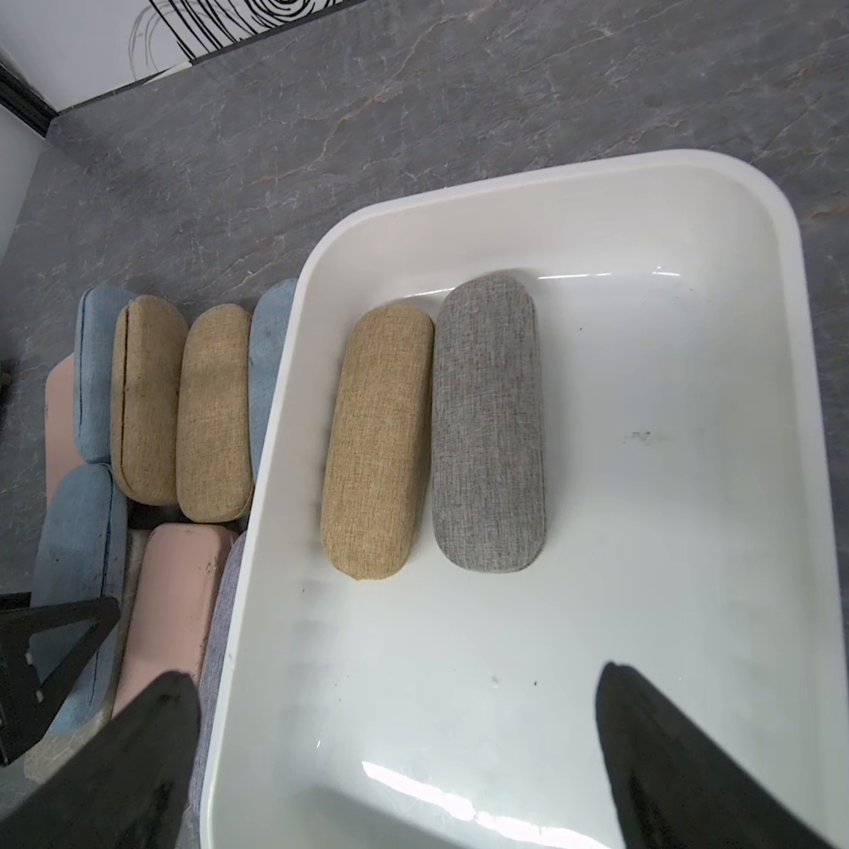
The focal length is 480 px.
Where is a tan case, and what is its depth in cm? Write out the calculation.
Location: (377, 437)
Opposite edges: (360, 580), (403, 303)
Size in the image = √((403 − 360)² + (580 − 303)²) = 280 px
Real size ≈ 15.9 cm
Distance from the camera = focal length × real size / size in the image = 480 × 15.9 / 280 = 27.3 cm
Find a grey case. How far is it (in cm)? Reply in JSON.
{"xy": [490, 430], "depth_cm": 25.5}
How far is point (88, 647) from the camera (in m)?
0.294
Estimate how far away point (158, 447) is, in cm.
34.7
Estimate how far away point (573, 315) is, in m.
0.291
